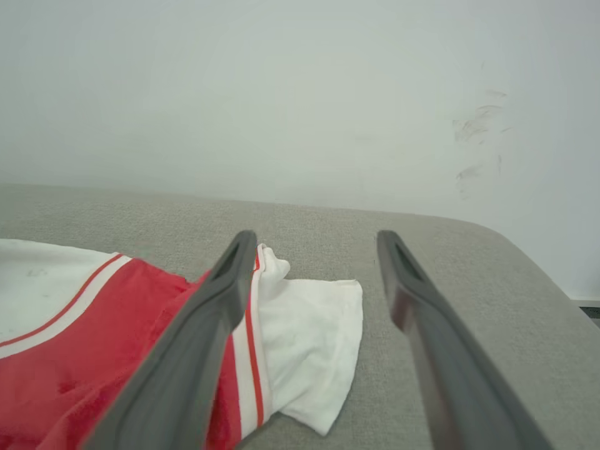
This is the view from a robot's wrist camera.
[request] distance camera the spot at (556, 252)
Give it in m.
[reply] 0.650 metres
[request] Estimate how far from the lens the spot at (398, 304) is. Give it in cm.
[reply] 8.4 centimetres
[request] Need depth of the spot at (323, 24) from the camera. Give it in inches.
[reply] 18.0 inches
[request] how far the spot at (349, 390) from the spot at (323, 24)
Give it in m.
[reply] 0.492 metres
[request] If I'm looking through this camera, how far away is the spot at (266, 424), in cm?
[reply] 18.0 centimetres
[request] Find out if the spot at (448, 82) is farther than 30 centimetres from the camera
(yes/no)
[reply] yes
